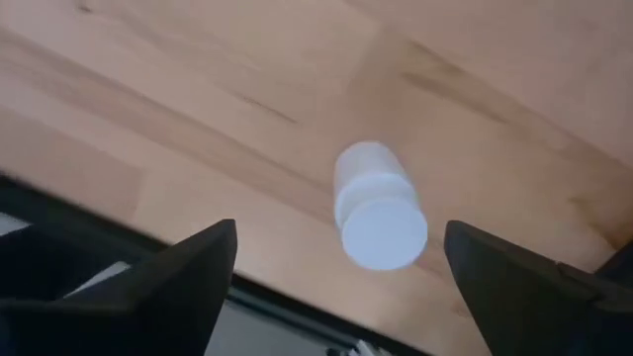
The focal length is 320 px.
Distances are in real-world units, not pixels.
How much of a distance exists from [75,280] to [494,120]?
0.32 m

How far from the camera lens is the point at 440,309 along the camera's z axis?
0.854 feet

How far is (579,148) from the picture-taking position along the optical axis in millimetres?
197

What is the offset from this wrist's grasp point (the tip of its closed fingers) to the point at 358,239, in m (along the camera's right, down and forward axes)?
(0.008, 0.009, 0.033)

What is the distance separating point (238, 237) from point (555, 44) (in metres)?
0.23

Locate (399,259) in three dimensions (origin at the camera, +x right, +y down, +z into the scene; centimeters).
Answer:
(3.7, 3.7, 14.5)

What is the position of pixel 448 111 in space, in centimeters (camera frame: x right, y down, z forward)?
(7.9, -3.9, 19.1)

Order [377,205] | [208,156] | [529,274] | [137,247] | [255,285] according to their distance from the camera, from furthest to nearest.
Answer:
[255,285] > [137,247] > [208,156] > [377,205] > [529,274]

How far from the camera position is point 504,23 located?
169mm

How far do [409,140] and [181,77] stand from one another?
0.14 metres

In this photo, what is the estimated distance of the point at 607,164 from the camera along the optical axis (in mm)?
201

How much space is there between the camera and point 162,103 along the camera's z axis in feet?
0.65

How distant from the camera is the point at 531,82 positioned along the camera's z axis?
7.15 inches

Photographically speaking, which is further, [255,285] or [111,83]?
[255,285]

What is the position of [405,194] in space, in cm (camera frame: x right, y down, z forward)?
(3.9, 0.8, 14.2)

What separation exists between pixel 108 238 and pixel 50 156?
0.07 m

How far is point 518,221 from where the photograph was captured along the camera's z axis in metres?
0.22

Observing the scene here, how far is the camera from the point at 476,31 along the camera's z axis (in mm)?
171

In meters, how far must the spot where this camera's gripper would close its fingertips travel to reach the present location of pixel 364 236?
0.04

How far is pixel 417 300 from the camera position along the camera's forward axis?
258 mm

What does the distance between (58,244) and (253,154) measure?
159mm

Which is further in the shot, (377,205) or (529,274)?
(377,205)

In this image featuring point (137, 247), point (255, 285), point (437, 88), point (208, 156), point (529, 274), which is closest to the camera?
point (529, 274)

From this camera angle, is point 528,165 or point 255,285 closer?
point 528,165

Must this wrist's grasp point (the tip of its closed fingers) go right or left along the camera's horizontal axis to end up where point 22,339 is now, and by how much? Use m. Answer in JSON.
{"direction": "left", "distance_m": 0.046}

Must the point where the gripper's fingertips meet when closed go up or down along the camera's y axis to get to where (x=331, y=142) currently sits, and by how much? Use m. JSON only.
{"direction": "up", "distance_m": 0.040}

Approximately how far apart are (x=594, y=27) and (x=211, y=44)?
20.8cm
